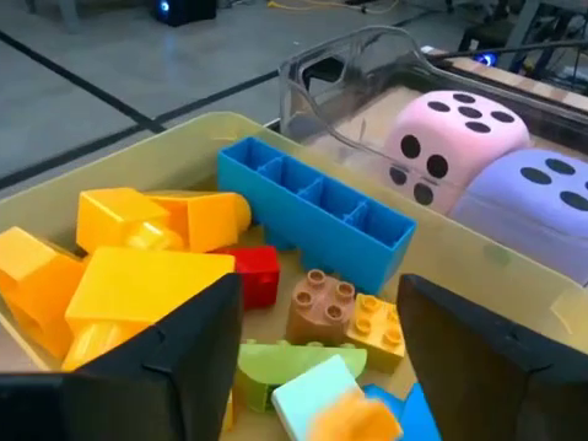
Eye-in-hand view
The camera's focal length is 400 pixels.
For the purple foam die at x=559, y=205 to switch to the other side of the gripper, must it move left or right in the camera's view?
Left.
In OpenGL-style texture coordinates with v = 0 at the bottom of the image, which has the greater v, the orange block at x=356, y=417 or the purple foam die at x=559, y=205?
The purple foam die.
If a detector's box for the pink foam die at x=460, y=139 landed squarely on the purple foam die at x=559, y=205, is the box displaced to the left or right of where it belongs?
Right.
For someone facing the camera, would it be right to tell them the pink foam die at x=460, y=139 is on their left compared to the orange block at x=356, y=417?
Yes.
